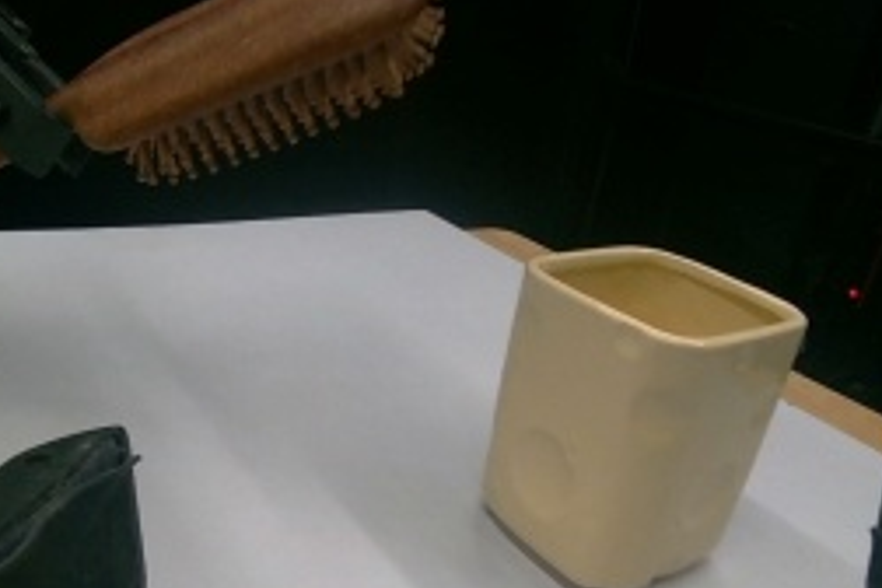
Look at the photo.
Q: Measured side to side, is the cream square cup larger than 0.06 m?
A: yes
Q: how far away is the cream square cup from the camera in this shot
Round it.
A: 0.23 m
